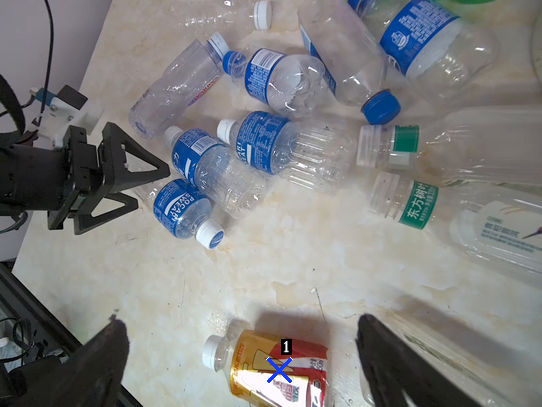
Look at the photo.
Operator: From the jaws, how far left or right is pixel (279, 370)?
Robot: 1.5 inches to the right.
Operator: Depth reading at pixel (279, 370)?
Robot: Approx. 8.6 inches.
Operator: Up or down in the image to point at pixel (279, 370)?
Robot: Down.
